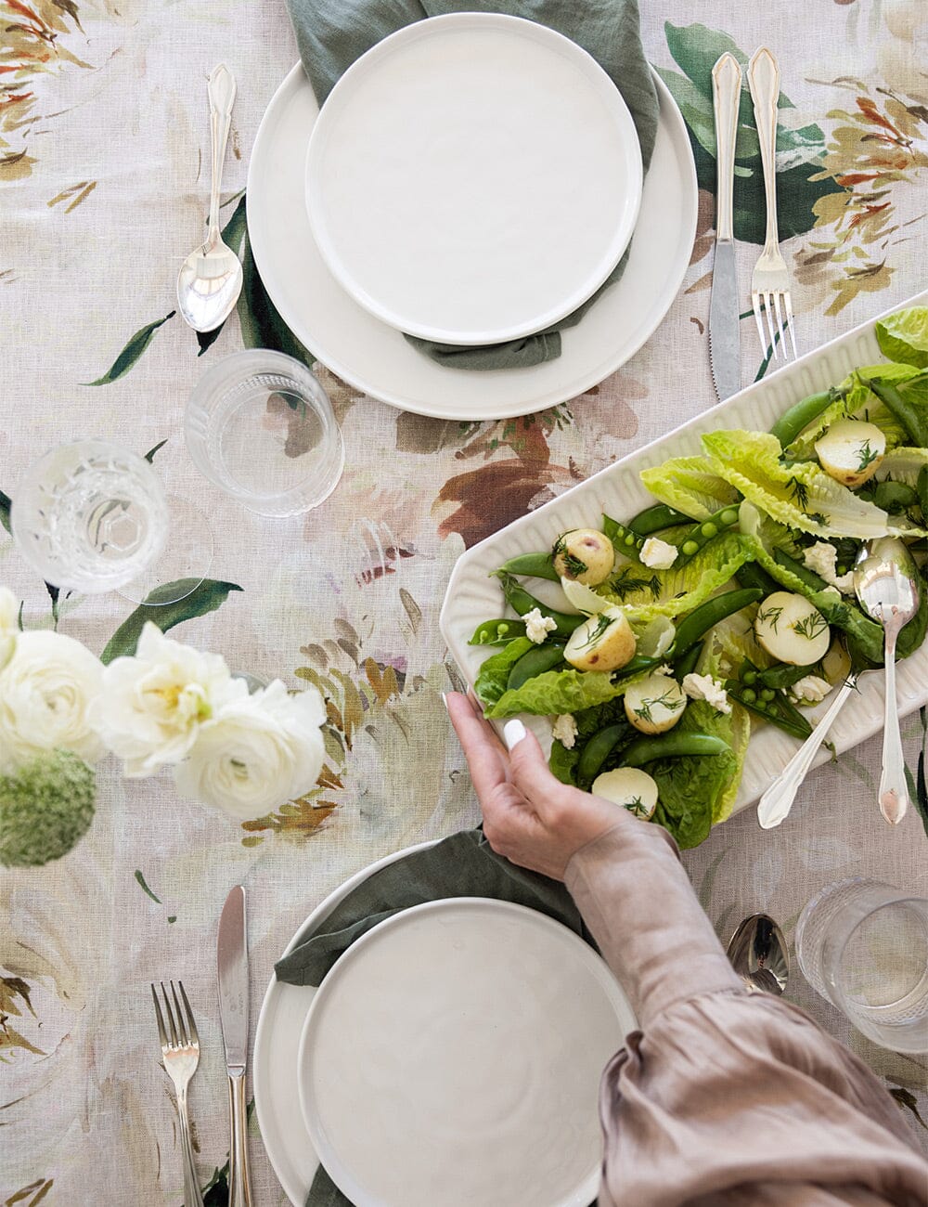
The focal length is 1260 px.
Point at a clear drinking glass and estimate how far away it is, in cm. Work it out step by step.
Location: (264, 434)
Edge pixels: (215, 365), (317, 505)
Size in pixels = √((317 - 215)² + (505 - 365)²) = 173 px
Physical size ≈ 10.7 cm
Depth = focal length × physical size / size in pixels = 1260 × 10.7 / 173 = 77.9 cm
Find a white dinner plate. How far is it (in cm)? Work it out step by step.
Location: (389, 346)
Edge pixels: (255, 260), (671, 300)
Size in pixels = √((671 - 255)² + (300 - 260)²) = 418 px
Physical size ≈ 25.8 cm
Depth = focal length × physical size / size in pixels = 1260 × 25.8 / 418 = 77.8 cm
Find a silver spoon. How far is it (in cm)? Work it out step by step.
Location: (891, 611)
Edge pixels: (886, 536), (895, 824)
Size in pixels = √((895 - 886)² + (824 - 536)²) = 288 px
Physical size ≈ 16.5 cm
Depth = focal length × physical size / size in pixels = 1260 × 16.5 / 288 = 72.2 cm
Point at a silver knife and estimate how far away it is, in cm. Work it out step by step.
Location: (726, 234)
Edge pixels: (723, 398), (726, 53)
Size in pixels = √((726 - 723)² + (398 - 53)²) = 345 px
Physical size ≈ 21.6 cm
Depth = focal length × physical size / size in pixels = 1260 × 21.6 / 345 = 78.9 cm
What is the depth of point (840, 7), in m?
0.80
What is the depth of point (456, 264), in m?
0.75
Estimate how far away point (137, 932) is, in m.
0.77
